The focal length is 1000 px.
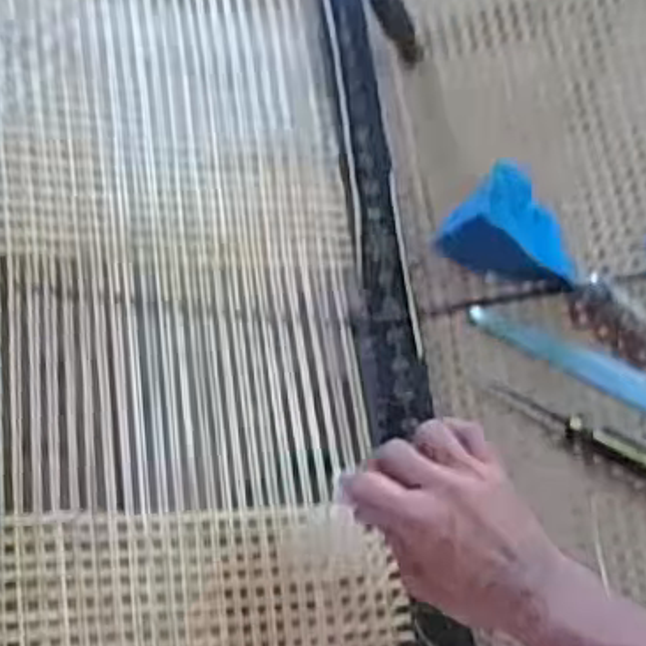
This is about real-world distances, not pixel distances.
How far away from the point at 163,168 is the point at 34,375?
205 millimetres

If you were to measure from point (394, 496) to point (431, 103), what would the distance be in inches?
16.35

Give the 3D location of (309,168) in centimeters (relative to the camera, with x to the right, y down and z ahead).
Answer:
(-1.1, -12.5, 84.6)

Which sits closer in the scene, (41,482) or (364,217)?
(41,482)

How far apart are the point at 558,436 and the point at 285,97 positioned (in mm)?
364

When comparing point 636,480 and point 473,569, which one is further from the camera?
point 636,480

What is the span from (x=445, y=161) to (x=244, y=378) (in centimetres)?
25.5

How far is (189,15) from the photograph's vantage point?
2.880 feet

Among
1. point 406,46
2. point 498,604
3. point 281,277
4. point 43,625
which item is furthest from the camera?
point 406,46

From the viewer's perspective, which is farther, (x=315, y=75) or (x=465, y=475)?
(x=315, y=75)

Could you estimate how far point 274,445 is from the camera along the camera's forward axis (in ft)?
2.424

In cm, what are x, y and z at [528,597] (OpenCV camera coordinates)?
(11.6, 15.4, 55.0)

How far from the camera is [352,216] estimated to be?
0.831m

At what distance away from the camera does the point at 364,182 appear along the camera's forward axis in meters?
0.848

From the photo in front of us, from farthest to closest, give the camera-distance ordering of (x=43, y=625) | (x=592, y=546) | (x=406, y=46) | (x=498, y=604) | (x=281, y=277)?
(x=406, y=46), (x=281, y=277), (x=592, y=546), (x=43, y=625), (x=498, y=604)

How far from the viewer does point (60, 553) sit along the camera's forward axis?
0.645 m

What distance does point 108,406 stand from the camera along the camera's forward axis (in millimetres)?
705

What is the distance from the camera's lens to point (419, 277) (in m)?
0.804

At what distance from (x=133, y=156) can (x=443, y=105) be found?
264 millimetres

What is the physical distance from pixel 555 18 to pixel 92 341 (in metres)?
0.481

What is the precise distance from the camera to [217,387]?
29.26 inches

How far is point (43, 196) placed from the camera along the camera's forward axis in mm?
752

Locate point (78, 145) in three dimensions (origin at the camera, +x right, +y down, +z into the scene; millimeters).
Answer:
(-186, -133, 781)
